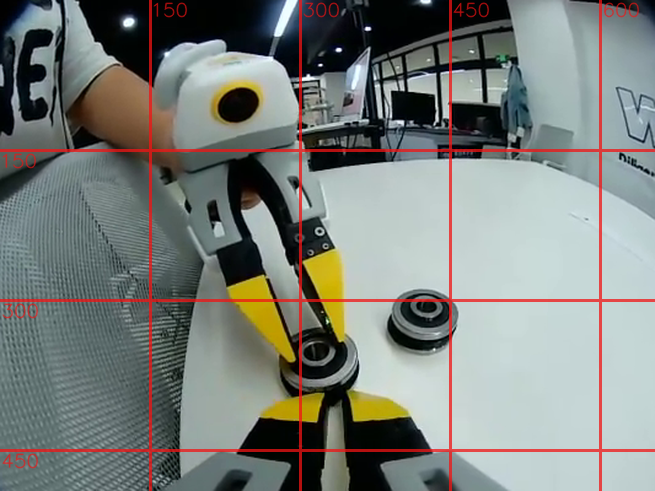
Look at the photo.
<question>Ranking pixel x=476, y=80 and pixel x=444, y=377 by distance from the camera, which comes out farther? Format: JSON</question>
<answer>{"result": "pixel x=476, y=80"}</answer>
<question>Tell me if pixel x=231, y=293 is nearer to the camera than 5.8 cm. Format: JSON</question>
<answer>{"result": false}</answer>
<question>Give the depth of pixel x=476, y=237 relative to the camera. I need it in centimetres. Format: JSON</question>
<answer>{"result_cm": 26.2}</answer>
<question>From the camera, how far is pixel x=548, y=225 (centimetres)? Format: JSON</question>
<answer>{"result_cm": 27.9}</answer>
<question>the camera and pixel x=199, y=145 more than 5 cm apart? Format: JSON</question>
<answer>{"result": true}</answer>
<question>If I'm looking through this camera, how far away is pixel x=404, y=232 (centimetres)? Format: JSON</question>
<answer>{"result_cm": 28.5}</answer>
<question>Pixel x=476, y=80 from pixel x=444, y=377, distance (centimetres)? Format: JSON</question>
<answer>{"result_cm": 389.1}</answer>
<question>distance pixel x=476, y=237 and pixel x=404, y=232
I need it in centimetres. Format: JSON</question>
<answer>{"result_cm": 8.6}</answer>
